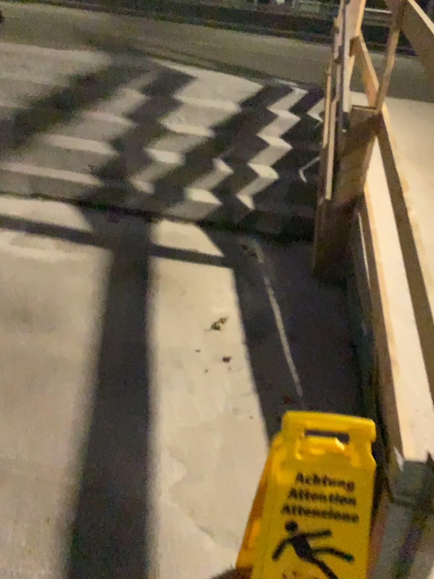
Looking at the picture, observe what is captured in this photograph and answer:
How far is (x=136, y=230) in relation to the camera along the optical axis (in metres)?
4.10

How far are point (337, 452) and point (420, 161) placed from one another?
339cm

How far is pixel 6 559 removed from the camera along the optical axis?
5.40 ft

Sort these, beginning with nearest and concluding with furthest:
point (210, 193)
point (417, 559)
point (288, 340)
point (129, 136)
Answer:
point (417, 559) → point (288, 340) → point (210, 193) → point (129, 136)

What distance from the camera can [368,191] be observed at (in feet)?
10.7

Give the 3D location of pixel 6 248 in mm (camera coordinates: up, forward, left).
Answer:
(240, 3631, 1232)

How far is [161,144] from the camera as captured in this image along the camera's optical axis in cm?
471

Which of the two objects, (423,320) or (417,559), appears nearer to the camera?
(417,559)

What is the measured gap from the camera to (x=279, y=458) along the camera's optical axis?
1381 millimetres

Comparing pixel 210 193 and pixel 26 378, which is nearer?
pixel 26 378

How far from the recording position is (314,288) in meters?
3.56

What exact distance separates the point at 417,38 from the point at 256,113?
2.76 m

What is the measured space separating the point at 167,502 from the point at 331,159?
8.68 ft

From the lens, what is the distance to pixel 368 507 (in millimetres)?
1692

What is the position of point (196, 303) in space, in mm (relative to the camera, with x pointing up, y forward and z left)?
(-72, 3272, 110)

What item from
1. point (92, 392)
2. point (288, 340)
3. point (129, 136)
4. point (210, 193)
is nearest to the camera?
point (92, 392)

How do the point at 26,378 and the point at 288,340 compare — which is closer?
the point at 26,378

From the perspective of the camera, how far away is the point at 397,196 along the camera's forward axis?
7.52ft

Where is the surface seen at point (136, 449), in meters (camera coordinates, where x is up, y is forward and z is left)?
(-0.55, 2.13, 0.28)

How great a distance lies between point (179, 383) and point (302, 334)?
774mm

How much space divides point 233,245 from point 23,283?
1411 mm

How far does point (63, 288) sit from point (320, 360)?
1365mm

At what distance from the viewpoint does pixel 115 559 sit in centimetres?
168
